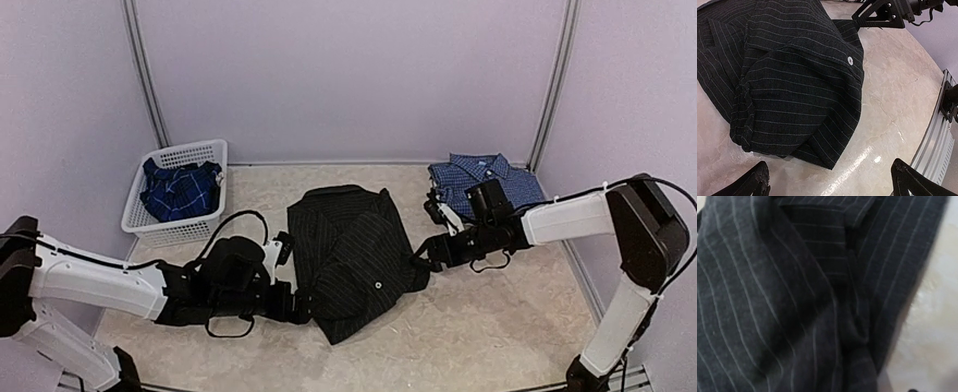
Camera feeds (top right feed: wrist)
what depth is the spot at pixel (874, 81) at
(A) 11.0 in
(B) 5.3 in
A
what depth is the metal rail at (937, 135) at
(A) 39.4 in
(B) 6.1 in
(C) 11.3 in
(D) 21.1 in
C
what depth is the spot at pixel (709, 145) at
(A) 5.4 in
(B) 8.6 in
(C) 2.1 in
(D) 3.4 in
A
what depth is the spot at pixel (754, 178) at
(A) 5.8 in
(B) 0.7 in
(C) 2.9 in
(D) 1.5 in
C
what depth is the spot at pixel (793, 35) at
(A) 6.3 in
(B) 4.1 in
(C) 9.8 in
A
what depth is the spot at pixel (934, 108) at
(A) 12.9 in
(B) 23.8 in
A
